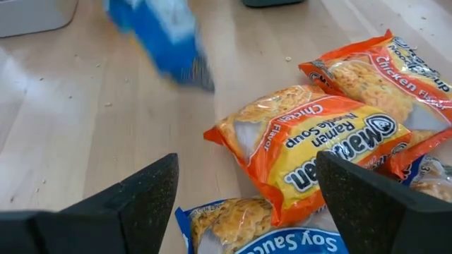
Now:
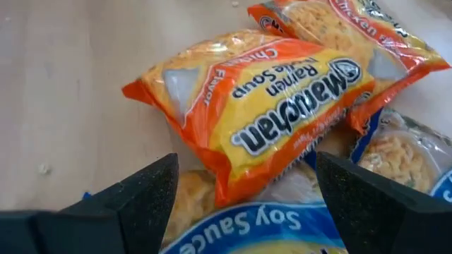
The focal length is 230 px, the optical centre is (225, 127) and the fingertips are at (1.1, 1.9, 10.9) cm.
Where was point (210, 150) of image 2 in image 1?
[268, 185]
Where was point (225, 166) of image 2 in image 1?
[279, 197]
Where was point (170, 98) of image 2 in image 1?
[239, 144]
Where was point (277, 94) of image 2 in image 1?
[320, 145]
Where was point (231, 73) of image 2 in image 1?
[285, 128]
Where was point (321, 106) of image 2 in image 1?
[358, 155]
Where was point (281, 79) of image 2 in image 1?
[324, 133]
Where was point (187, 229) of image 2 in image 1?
[250, 242]
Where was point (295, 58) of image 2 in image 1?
[337, 114]
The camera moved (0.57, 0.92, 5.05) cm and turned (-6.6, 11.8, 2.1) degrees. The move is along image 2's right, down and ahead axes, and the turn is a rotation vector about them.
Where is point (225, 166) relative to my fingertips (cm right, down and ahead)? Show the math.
Same point in image 1: (279, 197)
Lens distortion: small
Without the rotation = (279, 197) rotated by (6.6, -11.8, -2.1) degrees = (232, 166)
Disparity in x = 232 - 225 = 7 px, too small to triangulate
Estimated depth: about 10.5 cm
Right of the camera = (x - centre x) * depth / focal length = (225 - 225) * 10.5 / 230 = 0.0 cm
Down from the camera = (y - centre y) * depth / focal length = (166 - 127) * 10.5 / 230 = 1.8 cm
Offset = (right, down, depth) - fingertips = (0.0, 1.8, 10.5) - (1.1, 1.9, 10.9) = (-1.1, -0.1, -0.4) cm
Between the fingers? yes
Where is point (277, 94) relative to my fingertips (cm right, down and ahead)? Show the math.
Same point in image 1: (320, 145)
Lens distortion: small
Without the rotation = (320, 145) rotated by (6.6, -11.8, -2.1) degrees = (268, 116)
Disparity in y = 116 - 94 = 22 px
Pixels from centre = 116 - 127 = -11 px
Depth = (focal length * move down - pixels from centre * move ahead) / disparity = (230 * 0.92 - (-11) * 5.05) / 22 = (211.6 - (-55.55)) / 22 = 267.15 / 22 = 12.1 cm
Right of the camera = (x - centre x) * depth / focal length = (277 - 225) * 12.1 / 230 = 2.7 cm
Down from the camera = (y - centre y) * depth / focal length = (94 - 127) * 12.1 / 230 = -1.7 cm
Offset = (right, down, depth) - fingertips = (2.7, -1.7, 12.1) - (1.1, 1.9, 10.9) = (1.6, -3.6, 1.2) cm
Between the fingers? no
